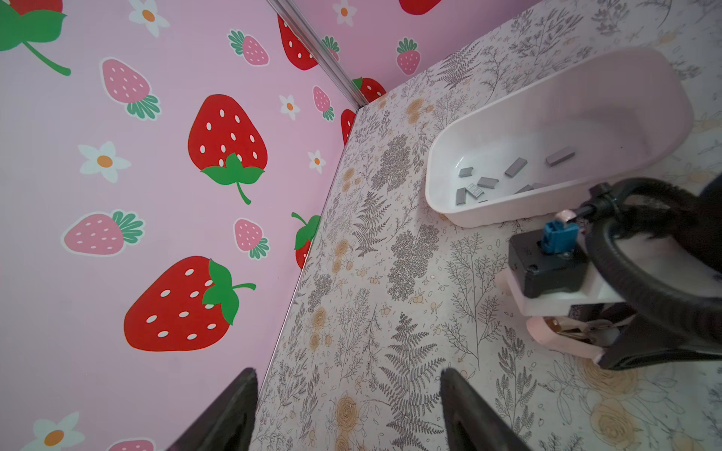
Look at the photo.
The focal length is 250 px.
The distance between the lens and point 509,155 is 0.379 meters.
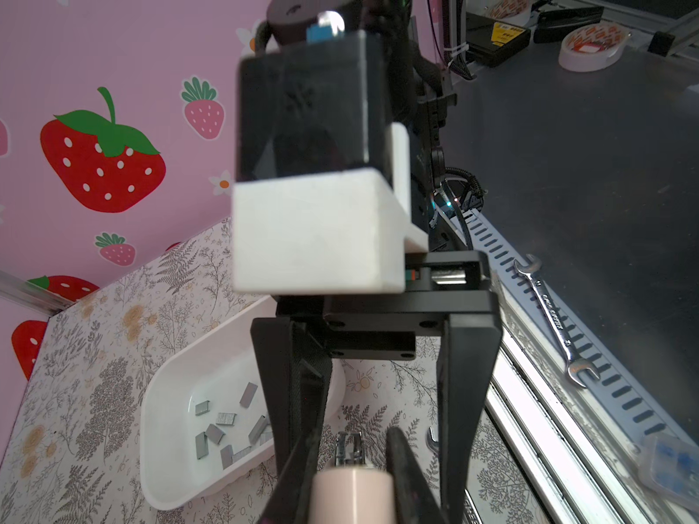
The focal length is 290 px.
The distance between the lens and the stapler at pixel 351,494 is 0.066 meters.
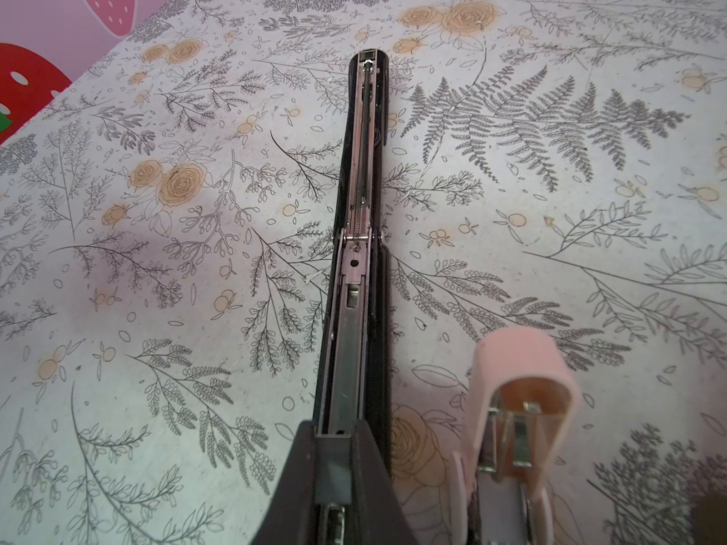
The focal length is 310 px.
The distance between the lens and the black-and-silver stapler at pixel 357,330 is 0.130 meters.
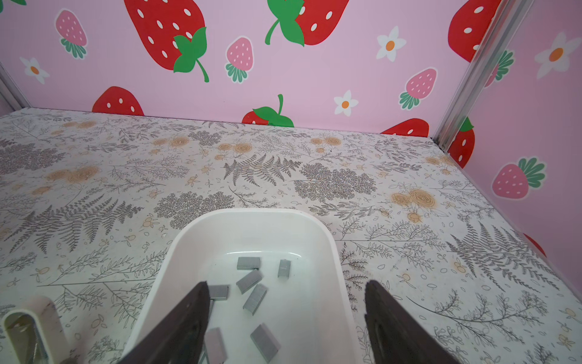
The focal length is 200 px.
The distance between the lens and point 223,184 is 0.368 meters.
